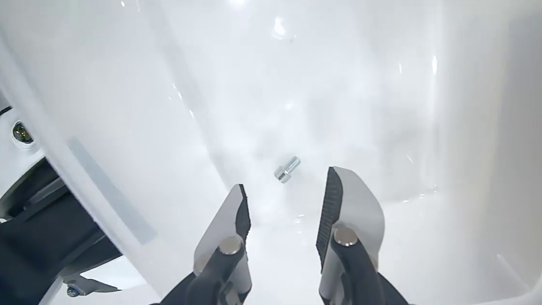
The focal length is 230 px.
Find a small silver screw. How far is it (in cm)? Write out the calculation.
Location: (287, 169)
Opposite edges: (277, 179), (299, 158)
Size in pixels = √((299 - 277)² + (179 - 158)²) = 30 px
Physical size ≈ 2.6 cm
Distance from the camera = focal length × physical size / size in pixels = 230 × 2.6 / 30 = 19.9 cm
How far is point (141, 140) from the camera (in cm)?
19.4
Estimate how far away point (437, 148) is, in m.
0.176
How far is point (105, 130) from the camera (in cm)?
18.0
